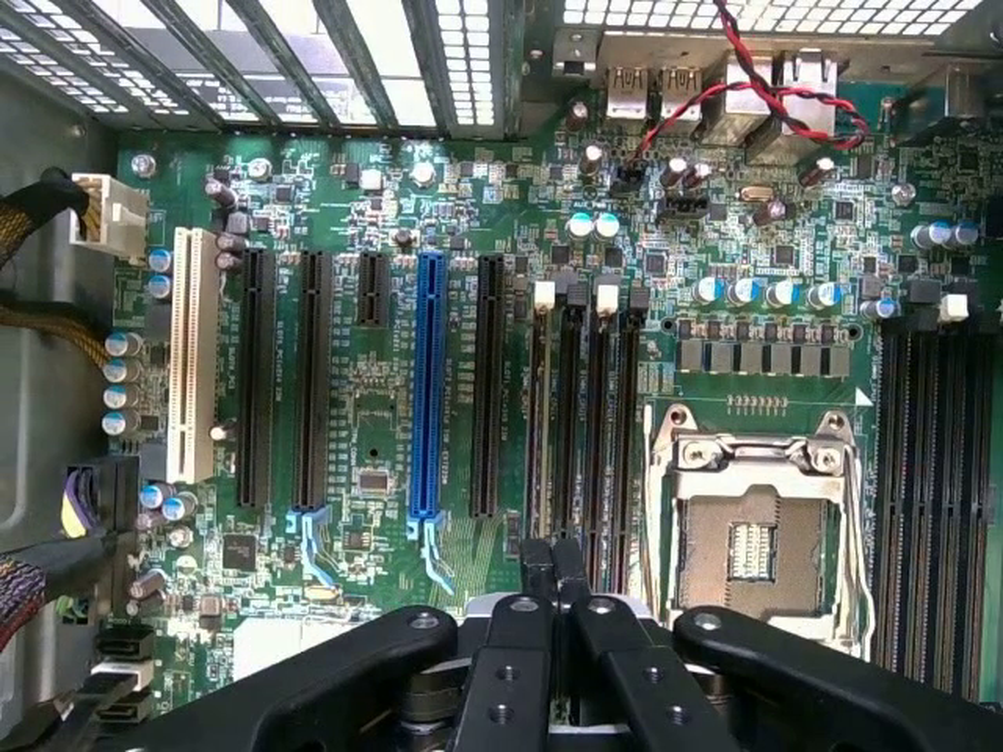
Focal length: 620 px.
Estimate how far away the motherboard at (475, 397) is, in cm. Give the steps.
Actual span ≈ 30.7 cm
Endpoints: (110, 404), (989, 389)
Apparent span = √((989 − 110)² + (404 − 389)²) = 879 px
Distance = focal length × actual span ÷ apparent span = 620 × 30.7 ÷ 879 = 21.7 cm
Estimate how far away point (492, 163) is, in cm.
21.8
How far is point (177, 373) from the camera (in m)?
0.20
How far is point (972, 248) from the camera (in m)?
0.22
